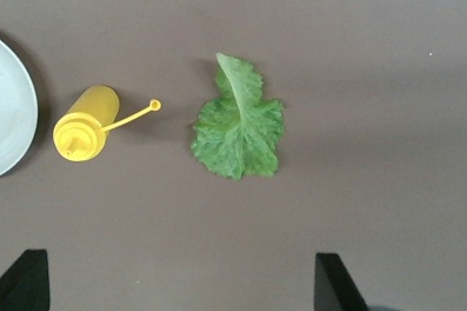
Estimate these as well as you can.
In the camera's view, which direction should the gripper travel to get farther from the lettuce leaf, right or left? left
From the camera's angle, does the yellow squeeze bottle seen at [80, 131] head right if it's pushed away from the lettuce leaf? no
Does the yellow squeeze bottle seen at [80, 131] appear somewhere other than right of the photo's centre? yes
